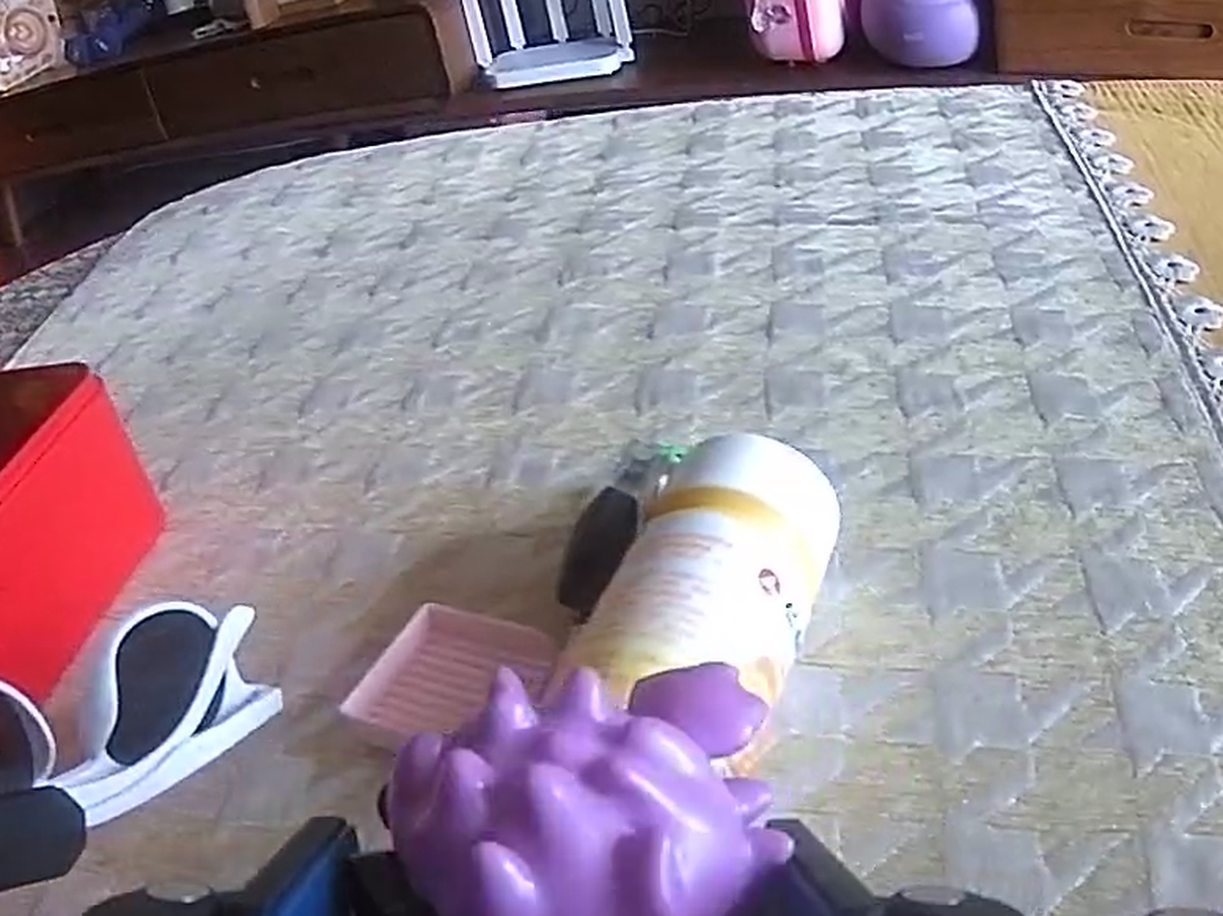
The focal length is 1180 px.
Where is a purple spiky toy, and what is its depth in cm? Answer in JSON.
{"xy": [580, 847], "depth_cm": 11.6}
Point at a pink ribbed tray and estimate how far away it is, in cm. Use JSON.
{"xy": [440, 663], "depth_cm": 30.8}
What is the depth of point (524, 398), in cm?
40.5
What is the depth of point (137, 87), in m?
1.883
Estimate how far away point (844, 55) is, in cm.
156.1
